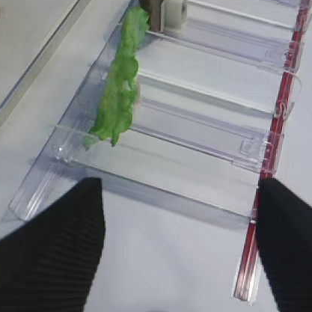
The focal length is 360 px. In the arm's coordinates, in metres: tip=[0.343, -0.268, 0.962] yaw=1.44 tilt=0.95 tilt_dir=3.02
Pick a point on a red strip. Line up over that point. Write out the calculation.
Red strip: pixel (271, 170)
Where the gripper would land: (180, 280)
Error right in the image: about 0.076 m
Error up in the image: about 0.087 m
Image right, in the arm's axes = (cos(yaw), sin(yaw)) = (cos(1.44), sin(1.44)) = (0.130, 0.991)
Image up, in the arm's axes = (-sin(yaw), cos(yaw)) = (-0.991, 0.130)
Move = error right * image right + error up * image up = 0.076 * (0.130, 0.991) + 0.087 * (-0.991, 0.130) = (-0.076, 0.087) m
Target = tip + move = (0.343, -0.268) + (-0.076, 0.087) = (0.267, -0.181) m
Distance to move = sqrt((-0.076)^2 + 0.087^2) = 0.116 m
Lined up already (within 0.02 m)? 0.116 >= 0.02, so no
